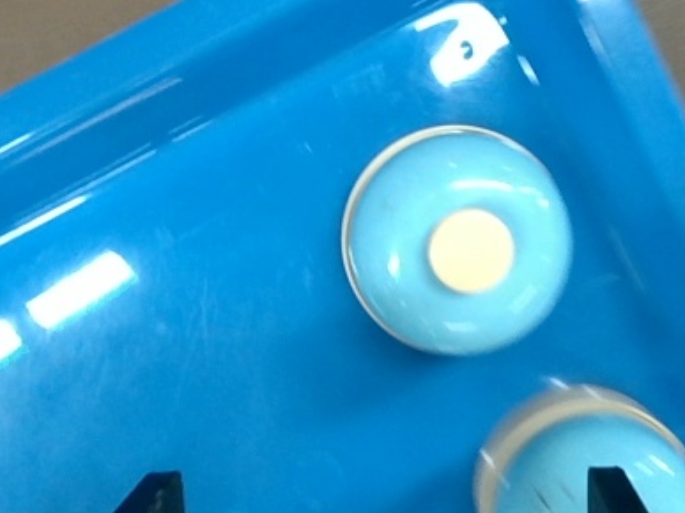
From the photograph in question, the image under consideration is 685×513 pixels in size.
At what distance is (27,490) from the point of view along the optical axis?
0.216 metres

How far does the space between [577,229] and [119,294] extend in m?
0.136

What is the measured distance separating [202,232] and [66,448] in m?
0.076

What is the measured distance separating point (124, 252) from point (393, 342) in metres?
0.082

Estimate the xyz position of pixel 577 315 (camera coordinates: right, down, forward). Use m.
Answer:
(0.071, 0.018, 0.200)

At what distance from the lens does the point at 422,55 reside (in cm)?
19.5

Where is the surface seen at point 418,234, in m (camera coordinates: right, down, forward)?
(0.020, -0.006, 0.176)

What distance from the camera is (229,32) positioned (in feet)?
0.551

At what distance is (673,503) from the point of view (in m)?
0.173

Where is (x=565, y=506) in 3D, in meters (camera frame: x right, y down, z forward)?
(0.059, 0.066, 0.176)

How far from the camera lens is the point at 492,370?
0.671ft

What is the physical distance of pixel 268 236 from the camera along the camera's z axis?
0.204 meters

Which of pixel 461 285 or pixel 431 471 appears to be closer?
pixel 461 285

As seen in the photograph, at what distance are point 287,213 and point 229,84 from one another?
1.56 inches

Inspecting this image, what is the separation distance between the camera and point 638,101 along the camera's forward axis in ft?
0.532

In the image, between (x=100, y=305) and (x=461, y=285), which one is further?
(x=100, y=305)

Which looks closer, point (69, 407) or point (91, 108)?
point (91, 108)

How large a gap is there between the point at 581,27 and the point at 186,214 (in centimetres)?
12.0

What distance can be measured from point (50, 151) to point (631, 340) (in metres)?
0.170

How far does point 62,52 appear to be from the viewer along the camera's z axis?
204mm

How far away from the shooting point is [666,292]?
0.622 feet
